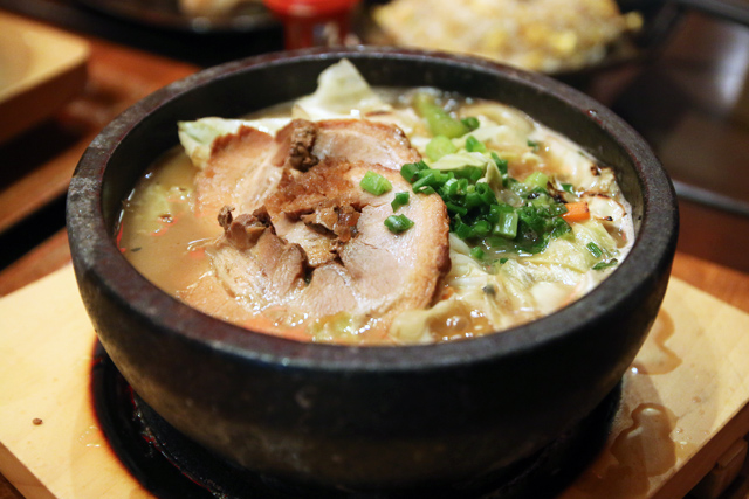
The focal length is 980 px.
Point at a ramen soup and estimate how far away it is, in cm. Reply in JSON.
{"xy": [375, 215], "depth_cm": 31.1}
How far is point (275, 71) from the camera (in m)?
0.376
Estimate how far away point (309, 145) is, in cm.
33.3
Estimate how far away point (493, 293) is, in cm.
29.5
